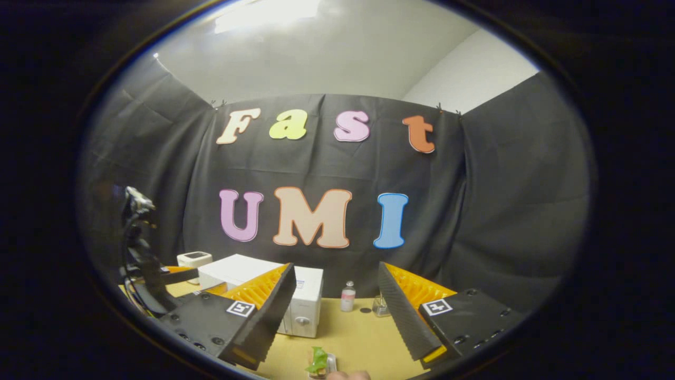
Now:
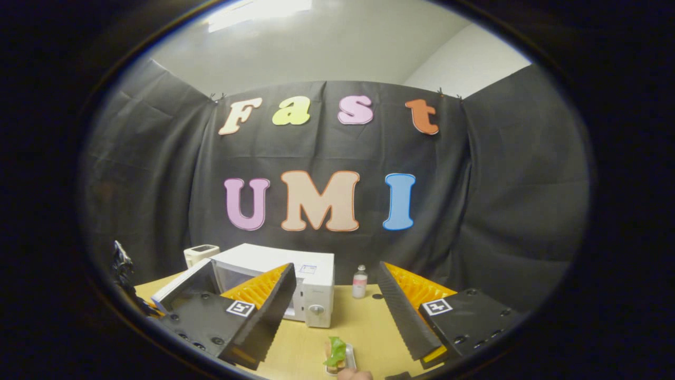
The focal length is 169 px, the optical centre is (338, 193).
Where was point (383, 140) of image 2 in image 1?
[377, 158]
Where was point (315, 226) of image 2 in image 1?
[306, 241]
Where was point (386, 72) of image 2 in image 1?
[387, 85]
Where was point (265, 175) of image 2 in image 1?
[259, 189]
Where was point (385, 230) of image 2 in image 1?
[375, 248]
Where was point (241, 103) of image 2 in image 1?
[240, 113]
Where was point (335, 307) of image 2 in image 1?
[322, 319]
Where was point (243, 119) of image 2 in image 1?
[241, 130]
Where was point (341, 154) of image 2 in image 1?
[335, 172]
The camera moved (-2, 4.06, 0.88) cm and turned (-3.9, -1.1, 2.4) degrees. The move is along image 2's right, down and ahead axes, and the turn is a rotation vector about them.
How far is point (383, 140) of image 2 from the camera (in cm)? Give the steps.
Match in image 1: (377, 158)
Lens distortion: too large to triangulate
Depth ≈ 81.2 cm
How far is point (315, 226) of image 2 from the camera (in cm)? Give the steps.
Match in image 1: (306, 241)
Lens distortion: too large to triangulate
Depth ≈ 77.9 cm
